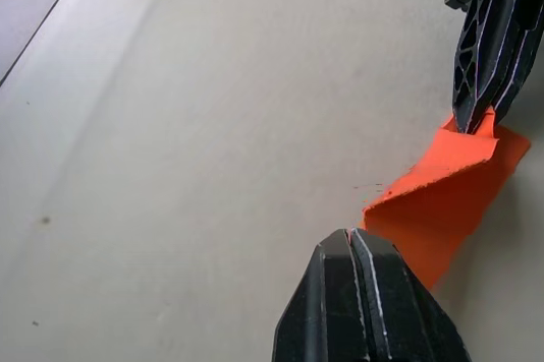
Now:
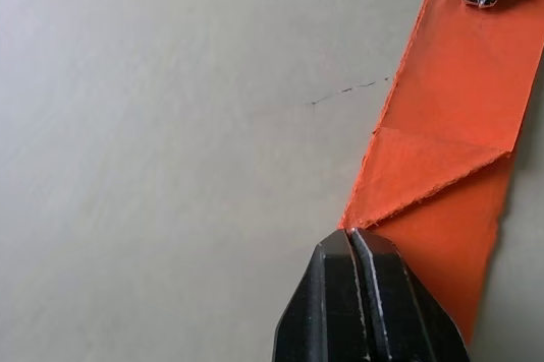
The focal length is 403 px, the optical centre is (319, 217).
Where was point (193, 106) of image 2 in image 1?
[277, 162]
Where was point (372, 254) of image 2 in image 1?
on the gripper
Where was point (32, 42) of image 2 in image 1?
[169, 81]
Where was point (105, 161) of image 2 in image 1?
[208, 180]
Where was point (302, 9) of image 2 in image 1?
[363, 122]
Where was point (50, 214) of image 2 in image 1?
[161, 205]
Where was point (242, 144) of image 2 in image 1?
[306, 198]
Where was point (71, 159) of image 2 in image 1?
[184, 172]
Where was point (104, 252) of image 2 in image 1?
[196, 241]
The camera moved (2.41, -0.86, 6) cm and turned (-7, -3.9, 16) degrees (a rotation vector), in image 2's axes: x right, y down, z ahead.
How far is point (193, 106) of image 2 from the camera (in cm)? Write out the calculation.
In image 1: (277, 162)
Lens distortion: small
Corrected for the turn = (277, 162) rotated by (7, 3.9, -16) degrees = (283, 122)
Parallax in x = 283 - 193 = 90 px
Pixels from centre = 283 - 319 = -36 px
Depth = (focal length * move right - pixels from centre * move ahead) / parallax = (403 * 2.41 - (-36) * 6) / 90 = (971.23 - (-216)) / 90 = 1187.23 / 90 = 13.2 cm
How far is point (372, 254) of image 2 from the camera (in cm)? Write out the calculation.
In image 1: it moves with the camera, so can't triangulate
Depth by eye ≈ 8.0 cm
